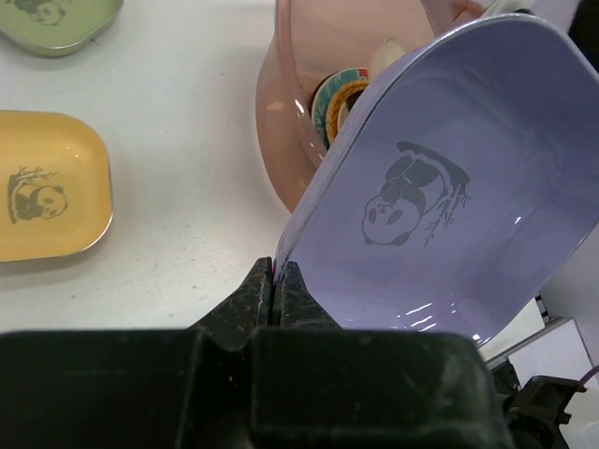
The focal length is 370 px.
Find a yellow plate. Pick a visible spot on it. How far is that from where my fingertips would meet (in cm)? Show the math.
Where the fingertips would meet: pixel (279, 269), depth ≈ 14.9 cm
Yellow plate: pixel (47, 182), depth ≈ 36.6 cm
Ahead = object depth - fingertip depth = 36.6 - 14.9 = 21.7 cm
Right of the fingertips ≈ -24.1 cm
Down from the fingertips ≈ -6.2 cm
Straight-line distance = √(ahead² + right² + down²) = √(21.7² + (-24.1)² + (-6.2)²) = 33.0 cm
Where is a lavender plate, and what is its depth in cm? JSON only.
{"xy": [449, 207], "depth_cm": 17.8}
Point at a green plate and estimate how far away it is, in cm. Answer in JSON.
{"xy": [56, 22], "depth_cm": 40.8}
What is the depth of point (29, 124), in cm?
35.0
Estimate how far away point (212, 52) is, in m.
0.48
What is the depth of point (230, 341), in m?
0.07
